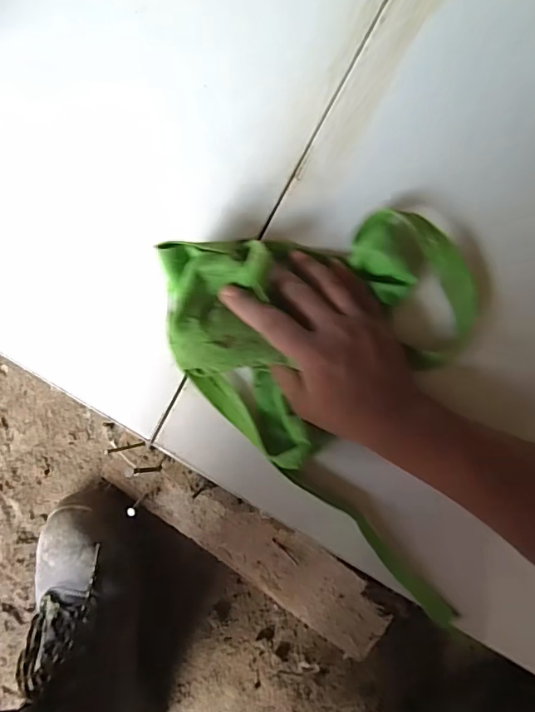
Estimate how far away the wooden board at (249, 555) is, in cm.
46.8
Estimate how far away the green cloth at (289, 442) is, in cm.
37.3
